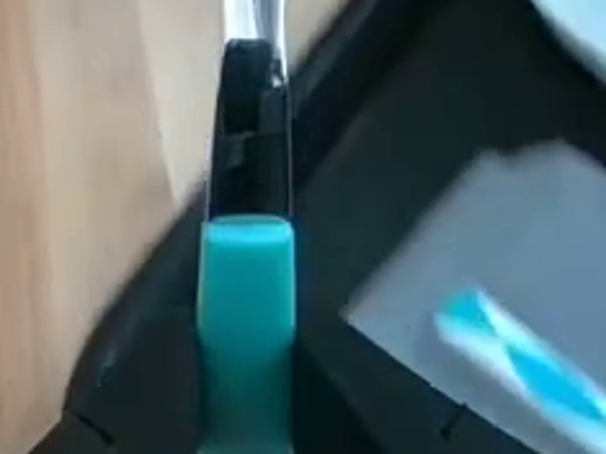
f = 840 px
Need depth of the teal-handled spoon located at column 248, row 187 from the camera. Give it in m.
0.100 meters.
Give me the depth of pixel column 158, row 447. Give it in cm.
6.8 centimeters.
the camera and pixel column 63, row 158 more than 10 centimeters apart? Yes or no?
Yes.
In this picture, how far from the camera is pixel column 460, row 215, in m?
0.261 meters.
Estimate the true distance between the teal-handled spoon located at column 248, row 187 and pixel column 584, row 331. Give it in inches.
6.4 inches.
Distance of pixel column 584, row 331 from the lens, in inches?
9.3 inches.
